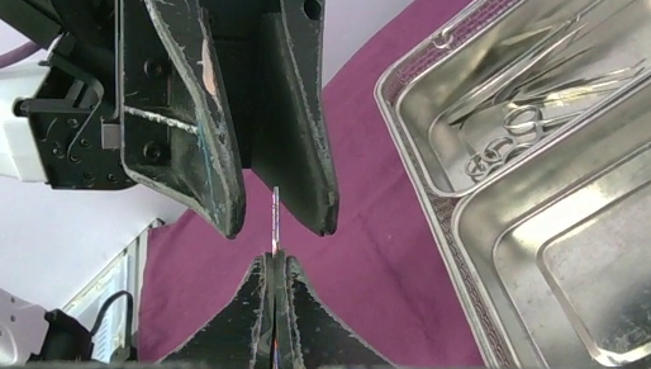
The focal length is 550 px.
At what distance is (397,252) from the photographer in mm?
457

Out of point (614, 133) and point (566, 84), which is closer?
point (614, 133)

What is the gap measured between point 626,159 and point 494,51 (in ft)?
0.532

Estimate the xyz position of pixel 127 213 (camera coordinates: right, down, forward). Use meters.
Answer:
(-0.301, 0.044, 0.808)

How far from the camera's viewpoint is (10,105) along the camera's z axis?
27.9cm

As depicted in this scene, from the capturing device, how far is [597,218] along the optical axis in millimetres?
361

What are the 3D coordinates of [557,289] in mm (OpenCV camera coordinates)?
(144, 66, 350)

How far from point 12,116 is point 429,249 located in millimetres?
307

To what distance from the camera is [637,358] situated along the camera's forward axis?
11.70 inches

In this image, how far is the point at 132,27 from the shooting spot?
0.184 meters

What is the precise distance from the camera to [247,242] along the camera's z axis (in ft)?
2.005

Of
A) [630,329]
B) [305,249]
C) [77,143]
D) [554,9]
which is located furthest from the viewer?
[305,249]

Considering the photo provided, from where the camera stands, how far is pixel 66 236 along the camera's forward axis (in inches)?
31.47

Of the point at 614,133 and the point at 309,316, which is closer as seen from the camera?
the point at 309,316

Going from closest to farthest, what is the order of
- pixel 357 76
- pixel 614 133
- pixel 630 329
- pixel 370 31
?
pixel 630 329, pixel 614 133, pixel 357 76, pixel 370 31

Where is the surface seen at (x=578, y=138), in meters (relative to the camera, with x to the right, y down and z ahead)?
(0.159, -0.029, 0.362)

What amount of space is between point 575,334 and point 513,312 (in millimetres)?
40

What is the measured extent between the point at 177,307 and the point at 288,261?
1.752 ft

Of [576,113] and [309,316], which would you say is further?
[576,113]

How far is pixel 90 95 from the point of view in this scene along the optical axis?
11.23 inches

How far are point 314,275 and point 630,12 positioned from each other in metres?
0.332

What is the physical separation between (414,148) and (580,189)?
0.119 metres

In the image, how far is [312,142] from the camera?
0.157 metres
